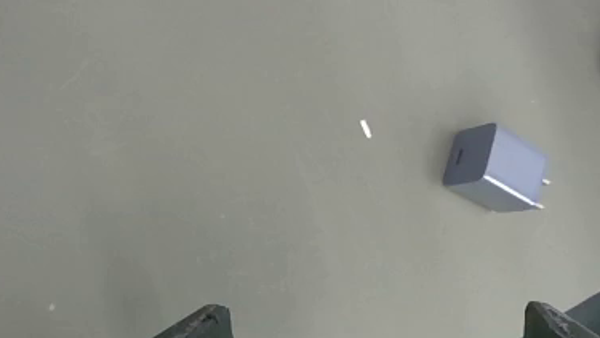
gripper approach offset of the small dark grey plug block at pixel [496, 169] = 11 cm
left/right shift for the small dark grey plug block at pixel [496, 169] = 5 cm right
